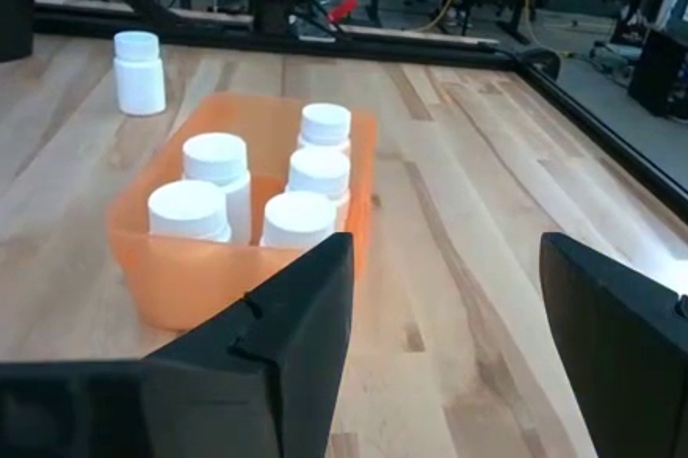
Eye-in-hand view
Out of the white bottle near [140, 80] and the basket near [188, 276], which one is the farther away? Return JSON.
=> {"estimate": "white bottle"}
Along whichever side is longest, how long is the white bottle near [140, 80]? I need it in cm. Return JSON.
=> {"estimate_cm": 7.5}
